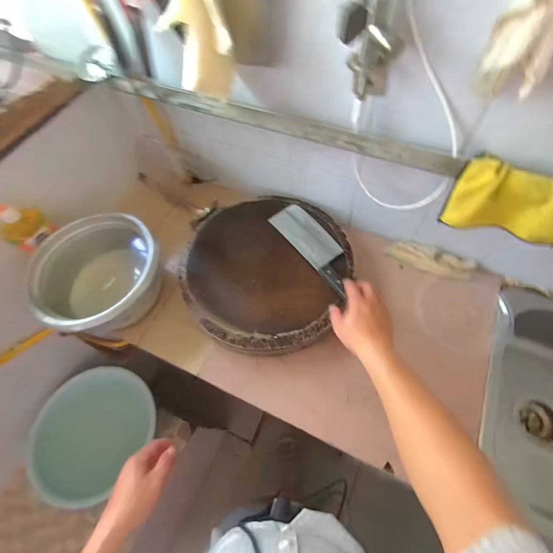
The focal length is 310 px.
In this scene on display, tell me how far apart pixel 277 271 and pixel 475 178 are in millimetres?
390

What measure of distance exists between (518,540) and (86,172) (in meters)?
0.91

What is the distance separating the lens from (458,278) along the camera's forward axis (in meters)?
0.65

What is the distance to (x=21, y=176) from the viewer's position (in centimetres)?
60.5

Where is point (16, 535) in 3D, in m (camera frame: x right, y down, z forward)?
(-0.683, 0.679, 0.803)

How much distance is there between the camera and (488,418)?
550 millimetres

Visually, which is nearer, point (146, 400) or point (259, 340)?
point (259, 340)

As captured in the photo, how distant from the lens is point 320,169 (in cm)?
66.9

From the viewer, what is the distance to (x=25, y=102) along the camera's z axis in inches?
22.12

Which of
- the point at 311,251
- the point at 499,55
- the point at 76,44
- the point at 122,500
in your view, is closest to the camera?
the point at 499,55

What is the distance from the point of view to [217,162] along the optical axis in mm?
730

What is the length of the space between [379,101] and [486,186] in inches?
7.98

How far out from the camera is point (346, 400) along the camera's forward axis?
0.57m

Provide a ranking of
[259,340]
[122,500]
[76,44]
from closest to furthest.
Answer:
[122,500], [259,340], [76,44]

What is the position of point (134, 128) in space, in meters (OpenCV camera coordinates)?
(-0.350, -0.363, 0.751)

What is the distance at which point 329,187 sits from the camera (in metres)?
0.69

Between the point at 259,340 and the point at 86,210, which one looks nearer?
the point at 259,340

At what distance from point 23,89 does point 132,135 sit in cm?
22.7

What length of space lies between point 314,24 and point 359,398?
0.60 meters

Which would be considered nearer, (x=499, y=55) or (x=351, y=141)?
(x=499, y=55)

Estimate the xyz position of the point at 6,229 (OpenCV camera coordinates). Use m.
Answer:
(-0.538, -0.094, 0.609)

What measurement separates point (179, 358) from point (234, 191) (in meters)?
0.41

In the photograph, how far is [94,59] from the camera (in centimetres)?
61.1
